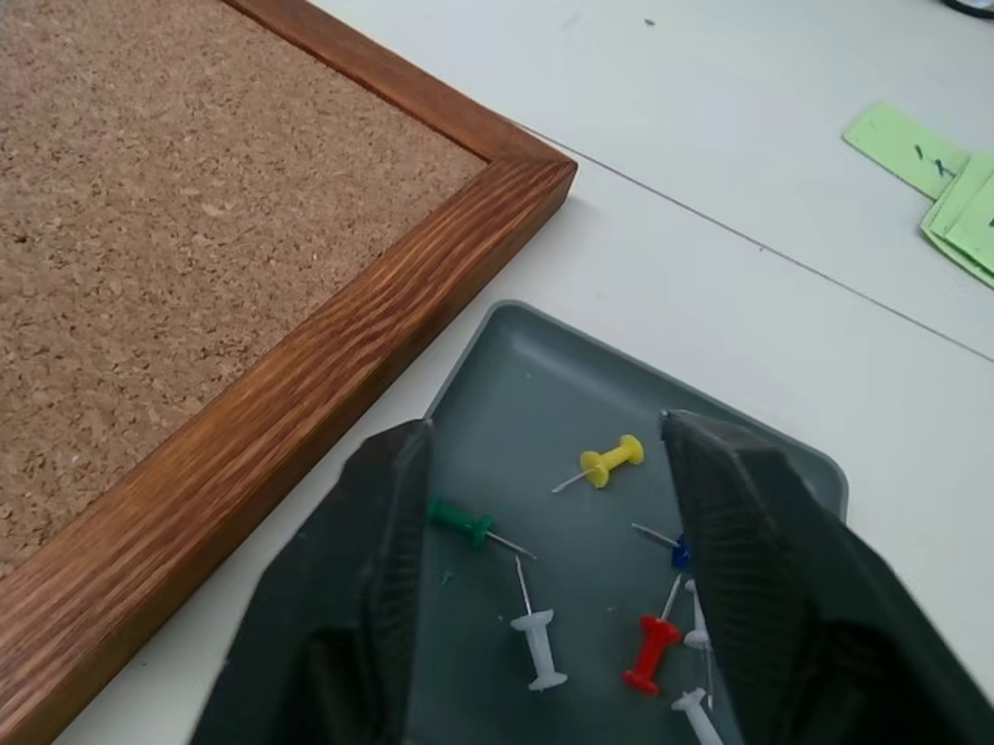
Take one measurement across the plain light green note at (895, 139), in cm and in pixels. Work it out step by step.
Real size ~ 4.4 cm
Edges: (859, 116), (952, 177)
Apparent size = sqrt((952 - 859)**2 + (177 - 116)**2) = 111 px
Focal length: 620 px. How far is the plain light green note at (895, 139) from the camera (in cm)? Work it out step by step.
Depth = focal length * real size / apparent size = 620 * 4.4 / 111 = 24.6 cm
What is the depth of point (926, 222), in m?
0.225
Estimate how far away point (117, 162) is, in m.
0.136
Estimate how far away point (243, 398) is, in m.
0.112
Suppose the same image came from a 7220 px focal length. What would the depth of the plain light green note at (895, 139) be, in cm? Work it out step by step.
Depth = focal length * real size / apparent size = 7220 * 4.4 / 111 = 286.2 cm
